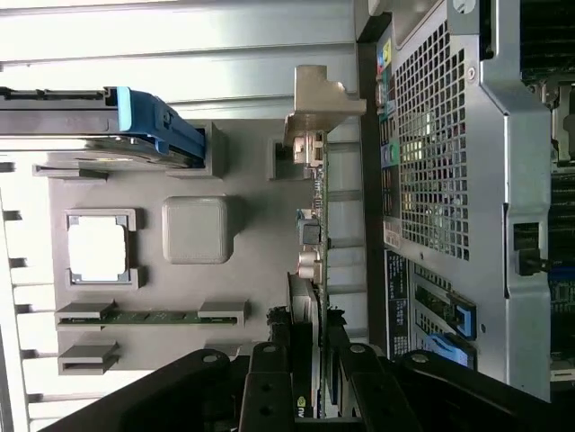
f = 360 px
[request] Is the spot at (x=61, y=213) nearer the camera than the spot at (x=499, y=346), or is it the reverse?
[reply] spot at (x=499, y=346)
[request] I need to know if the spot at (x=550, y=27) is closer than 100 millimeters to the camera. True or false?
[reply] false
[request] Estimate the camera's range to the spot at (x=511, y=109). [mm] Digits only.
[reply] 126
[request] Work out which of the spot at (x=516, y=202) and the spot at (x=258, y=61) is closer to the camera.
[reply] spot at (x=516, y=202)
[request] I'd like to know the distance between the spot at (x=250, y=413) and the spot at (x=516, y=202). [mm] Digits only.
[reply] 116
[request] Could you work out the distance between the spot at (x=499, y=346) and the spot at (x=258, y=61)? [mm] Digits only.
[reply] 255
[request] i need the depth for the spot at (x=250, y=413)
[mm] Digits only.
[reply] 75
